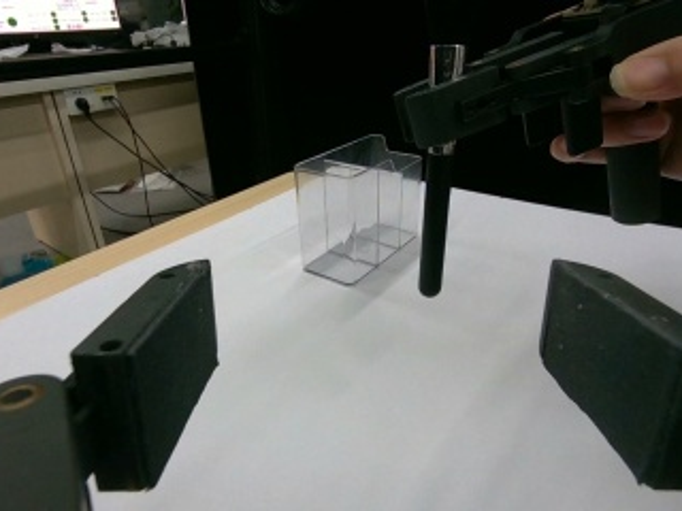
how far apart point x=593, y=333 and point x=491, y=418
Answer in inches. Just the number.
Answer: 8.2
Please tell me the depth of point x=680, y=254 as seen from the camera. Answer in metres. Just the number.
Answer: 0.442
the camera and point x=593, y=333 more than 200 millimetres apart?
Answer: no
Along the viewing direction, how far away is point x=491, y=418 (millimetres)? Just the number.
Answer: 273
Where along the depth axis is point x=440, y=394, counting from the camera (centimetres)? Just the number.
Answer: 29.1
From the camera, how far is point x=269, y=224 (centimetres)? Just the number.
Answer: 52.9
